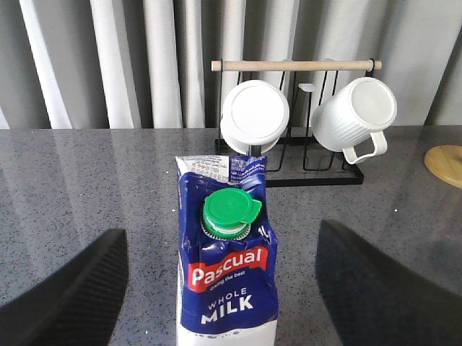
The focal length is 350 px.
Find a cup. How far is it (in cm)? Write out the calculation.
Position in the image: (362, 109)
Endpoints: (327, 148), (393, 97)
Size in pixels = √((393 − 327)² + (148 − 97)²) = 83 px
Actual size ≈ 11.3 cm
Distance = focal length × actual size / size in pixels = 350 × 11.3 / 83 = 47.7 cm
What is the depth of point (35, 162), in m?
0.57
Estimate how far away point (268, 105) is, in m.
0.45
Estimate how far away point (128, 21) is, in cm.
58.6
